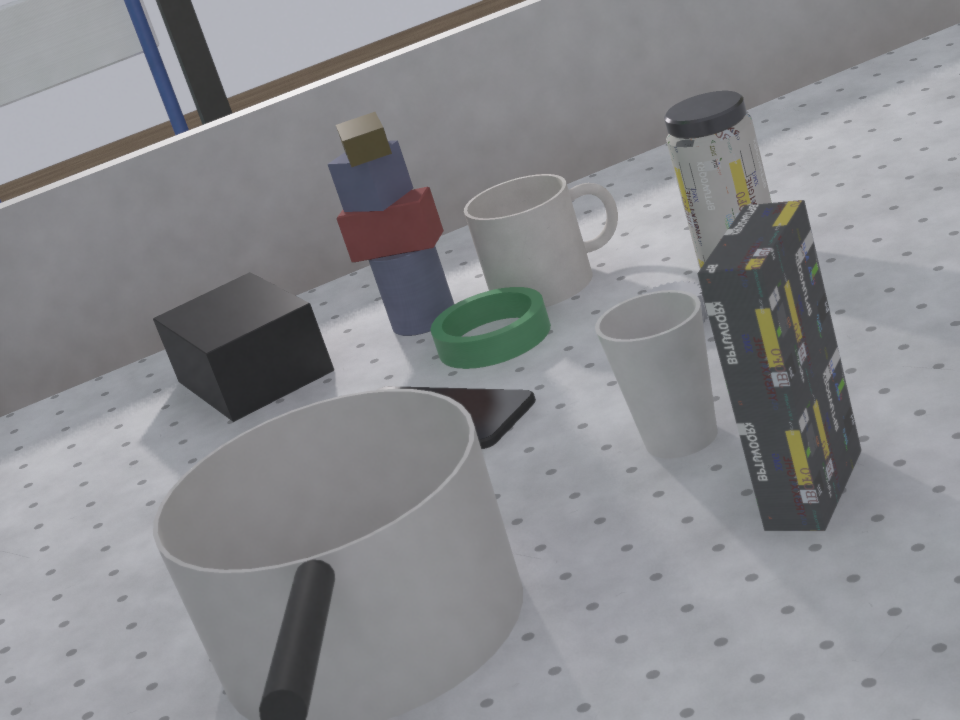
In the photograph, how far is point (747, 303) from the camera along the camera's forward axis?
0.967 metres

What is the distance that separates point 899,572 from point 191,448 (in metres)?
0.635

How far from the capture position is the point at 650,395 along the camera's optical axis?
3.700 ft

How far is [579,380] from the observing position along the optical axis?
1299mm

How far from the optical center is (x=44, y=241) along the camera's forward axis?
162.5 centimetres

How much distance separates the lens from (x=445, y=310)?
143.2 centimetres

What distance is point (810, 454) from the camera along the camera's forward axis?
1006mm

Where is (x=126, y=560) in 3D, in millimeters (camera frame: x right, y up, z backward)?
(-256, -145, -1251)

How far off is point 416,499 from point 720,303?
0.267 m

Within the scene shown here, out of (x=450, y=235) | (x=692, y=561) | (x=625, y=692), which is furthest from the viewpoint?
(x=450, y=235)

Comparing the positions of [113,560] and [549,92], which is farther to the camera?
[549,92]

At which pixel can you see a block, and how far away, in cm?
[363,139], 139.2 cm

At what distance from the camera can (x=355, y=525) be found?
114.8 cm

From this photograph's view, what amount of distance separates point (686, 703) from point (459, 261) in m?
0.739

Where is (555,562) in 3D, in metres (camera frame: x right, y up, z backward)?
(0.047, -0.127, -1.080)

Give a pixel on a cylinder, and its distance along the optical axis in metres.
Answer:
(412, 290), 1.448 metres

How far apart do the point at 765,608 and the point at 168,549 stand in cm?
35.2

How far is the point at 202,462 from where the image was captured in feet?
3.560

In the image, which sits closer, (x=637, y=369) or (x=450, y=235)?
(x=637, y=369)
